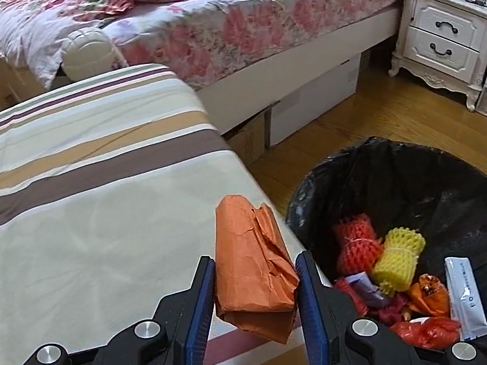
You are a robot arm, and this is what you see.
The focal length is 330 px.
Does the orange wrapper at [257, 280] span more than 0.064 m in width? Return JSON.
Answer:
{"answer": false}
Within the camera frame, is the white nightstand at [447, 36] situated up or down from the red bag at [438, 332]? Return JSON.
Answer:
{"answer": "up"}
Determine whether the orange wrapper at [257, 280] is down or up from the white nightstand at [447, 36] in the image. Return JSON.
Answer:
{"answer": "down"}
